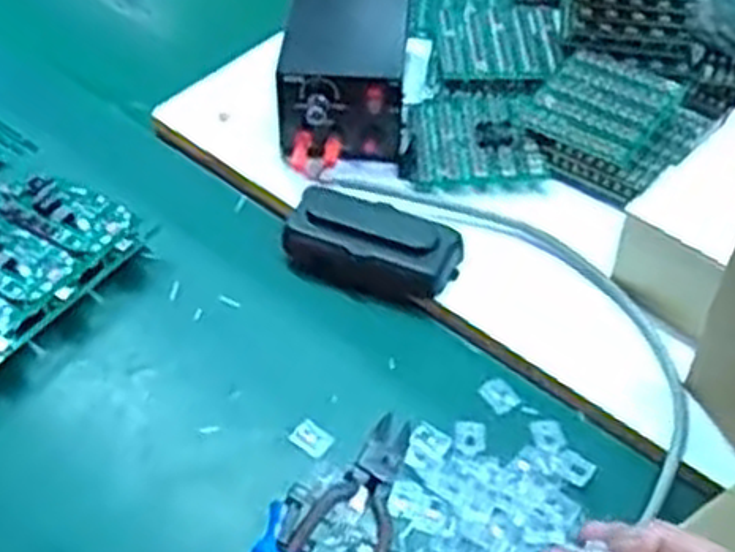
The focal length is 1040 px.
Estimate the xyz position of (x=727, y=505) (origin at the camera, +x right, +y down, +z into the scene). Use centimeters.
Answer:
(18.3, 11.6, 52.9)

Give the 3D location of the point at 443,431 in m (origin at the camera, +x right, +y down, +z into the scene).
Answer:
(0.041, 0.084, 0.566)

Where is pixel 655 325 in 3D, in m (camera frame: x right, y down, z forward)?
(0.167, 0.028, 0.607)

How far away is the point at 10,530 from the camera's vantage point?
53.9cm

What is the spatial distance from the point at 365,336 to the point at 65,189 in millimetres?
225

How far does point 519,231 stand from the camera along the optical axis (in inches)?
26.01

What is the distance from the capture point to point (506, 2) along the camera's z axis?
2.619 feet

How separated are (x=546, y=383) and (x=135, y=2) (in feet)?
1.606

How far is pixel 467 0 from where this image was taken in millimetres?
802

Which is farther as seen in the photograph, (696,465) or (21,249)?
(21,249)

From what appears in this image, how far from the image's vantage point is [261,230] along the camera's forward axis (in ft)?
2.221

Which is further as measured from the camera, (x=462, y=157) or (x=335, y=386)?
(x=462, y=157)

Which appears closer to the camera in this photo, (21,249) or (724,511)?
(724,511)

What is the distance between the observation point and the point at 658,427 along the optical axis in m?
0.559

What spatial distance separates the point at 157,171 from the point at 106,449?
21.7 cm

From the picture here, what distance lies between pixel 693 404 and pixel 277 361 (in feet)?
0.761

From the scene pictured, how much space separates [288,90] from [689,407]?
1.012ft

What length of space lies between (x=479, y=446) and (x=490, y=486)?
26 millimetres

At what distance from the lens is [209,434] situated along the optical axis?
573mm

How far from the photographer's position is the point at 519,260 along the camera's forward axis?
0.644 meters

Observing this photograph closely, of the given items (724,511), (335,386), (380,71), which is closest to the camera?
(724,511)

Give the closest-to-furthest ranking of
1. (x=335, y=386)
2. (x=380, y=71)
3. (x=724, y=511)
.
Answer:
(x=724, y=511) < (x=335, y=386) < (x=380, y=71)

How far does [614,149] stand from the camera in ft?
2.226
